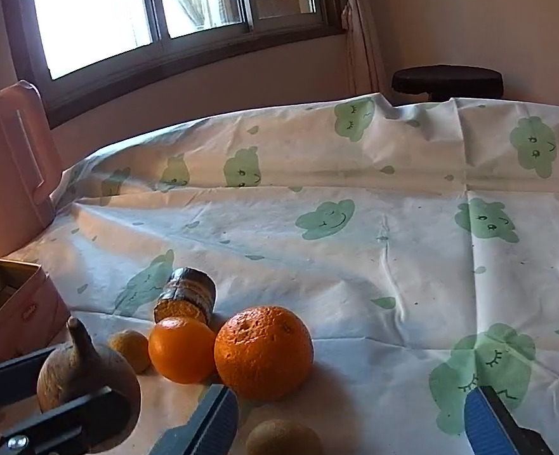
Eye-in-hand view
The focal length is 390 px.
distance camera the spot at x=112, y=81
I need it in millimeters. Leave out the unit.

1279

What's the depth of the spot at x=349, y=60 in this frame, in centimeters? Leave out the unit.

220.0

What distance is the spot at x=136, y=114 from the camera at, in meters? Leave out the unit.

1.338

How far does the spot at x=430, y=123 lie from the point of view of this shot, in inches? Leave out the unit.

13.4

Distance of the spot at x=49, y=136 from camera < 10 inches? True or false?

False.

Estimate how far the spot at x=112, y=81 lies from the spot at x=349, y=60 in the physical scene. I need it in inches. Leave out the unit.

57.1

